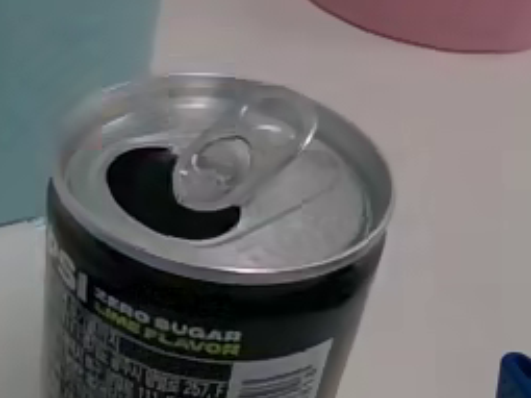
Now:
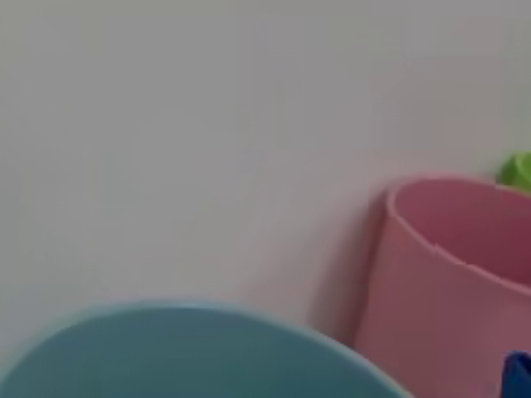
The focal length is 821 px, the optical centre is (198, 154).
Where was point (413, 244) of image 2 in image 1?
out of view
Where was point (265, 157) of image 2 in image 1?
out of view
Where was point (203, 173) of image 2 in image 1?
out of view
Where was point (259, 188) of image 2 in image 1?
out of view
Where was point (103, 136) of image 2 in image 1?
out of view
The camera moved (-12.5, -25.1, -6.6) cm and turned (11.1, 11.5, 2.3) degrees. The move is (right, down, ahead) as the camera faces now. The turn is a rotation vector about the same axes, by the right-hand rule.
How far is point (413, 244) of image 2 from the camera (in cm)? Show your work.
In image 1: out of view, so can't triangulate
Depth ≈ 46.5 cm
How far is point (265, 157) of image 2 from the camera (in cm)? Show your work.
In image 1: out of view, so can't triangulate
Depth ≈ 45.1 cm
